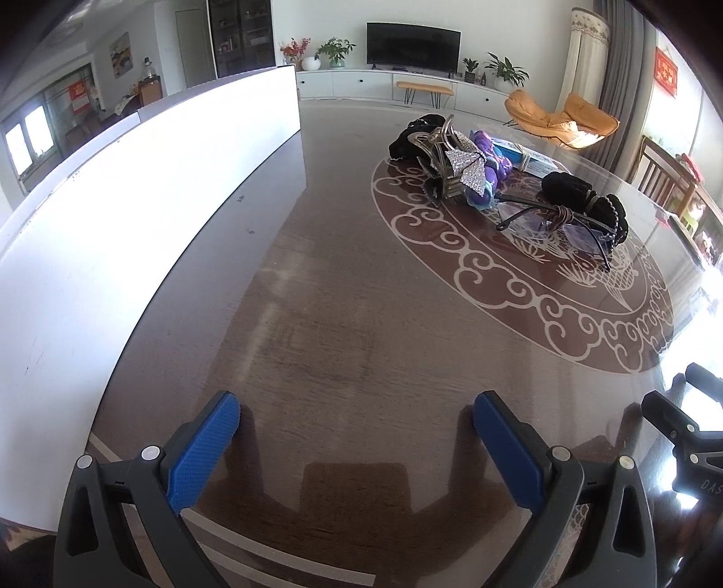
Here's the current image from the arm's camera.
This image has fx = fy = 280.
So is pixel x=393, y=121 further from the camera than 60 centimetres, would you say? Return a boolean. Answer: False
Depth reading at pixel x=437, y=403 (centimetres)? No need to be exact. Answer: 11
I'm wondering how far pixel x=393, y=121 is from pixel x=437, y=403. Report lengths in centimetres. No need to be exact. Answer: 40
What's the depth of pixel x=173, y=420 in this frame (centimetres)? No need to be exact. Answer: 11
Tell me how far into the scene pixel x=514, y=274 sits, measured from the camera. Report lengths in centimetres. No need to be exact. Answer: 15
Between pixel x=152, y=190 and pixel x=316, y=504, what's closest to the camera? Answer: pixel x=316, y=504
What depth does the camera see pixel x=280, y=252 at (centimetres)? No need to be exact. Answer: 17
